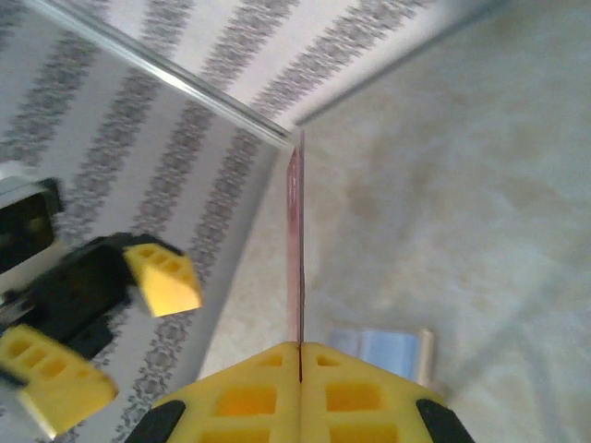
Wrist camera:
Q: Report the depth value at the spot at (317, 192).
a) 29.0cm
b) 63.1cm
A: b) 63.1cm
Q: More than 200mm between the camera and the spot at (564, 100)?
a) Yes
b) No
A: a) Yes
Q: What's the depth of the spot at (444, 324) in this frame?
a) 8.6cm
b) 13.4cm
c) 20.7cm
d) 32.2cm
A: d) 32.2cm
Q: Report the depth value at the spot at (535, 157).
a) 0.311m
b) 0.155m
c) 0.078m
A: a) 0.311m
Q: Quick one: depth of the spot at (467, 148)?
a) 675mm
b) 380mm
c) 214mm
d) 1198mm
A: b) 380mm
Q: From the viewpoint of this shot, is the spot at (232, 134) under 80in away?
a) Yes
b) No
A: a) Yes
